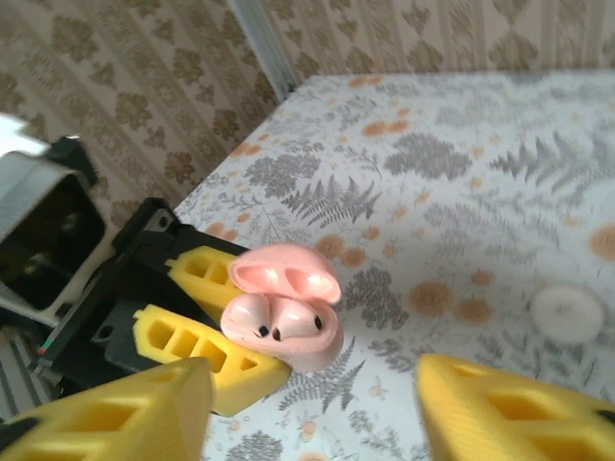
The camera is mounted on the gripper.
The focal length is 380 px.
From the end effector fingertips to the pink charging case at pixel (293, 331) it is 4 cm.
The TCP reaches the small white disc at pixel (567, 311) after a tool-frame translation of 20 cm to the right, 11 cm down and 17 cm forward.
